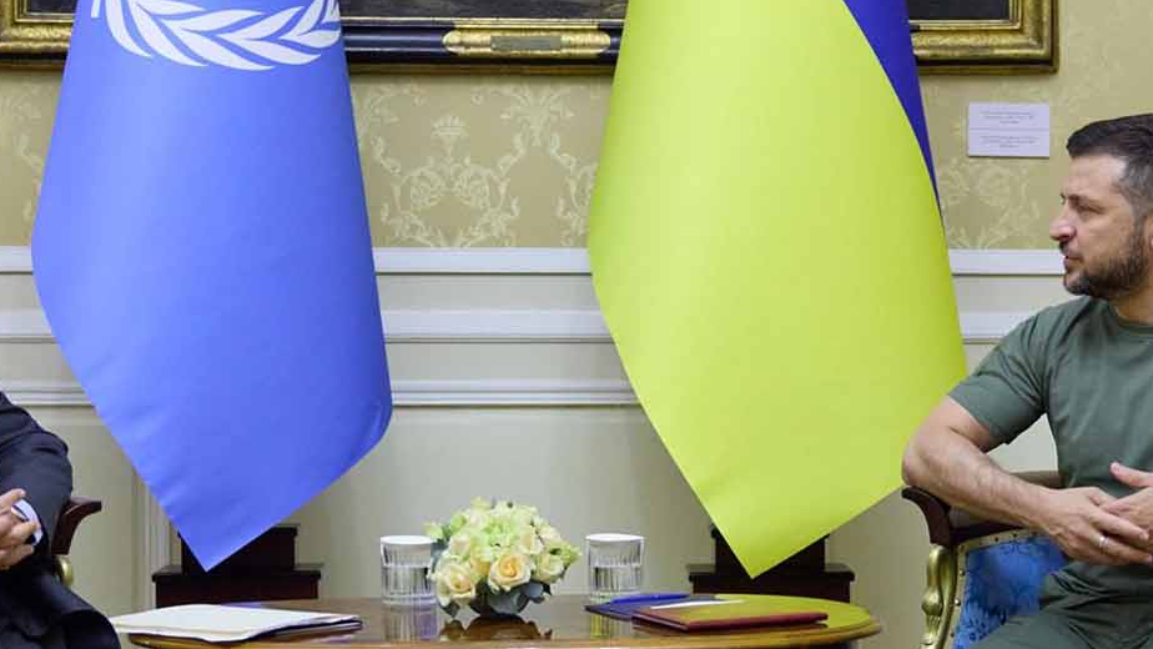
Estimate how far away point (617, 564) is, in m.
3.277
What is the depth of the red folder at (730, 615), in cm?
296.7
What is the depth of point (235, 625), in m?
2.959
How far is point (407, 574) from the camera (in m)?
3.146
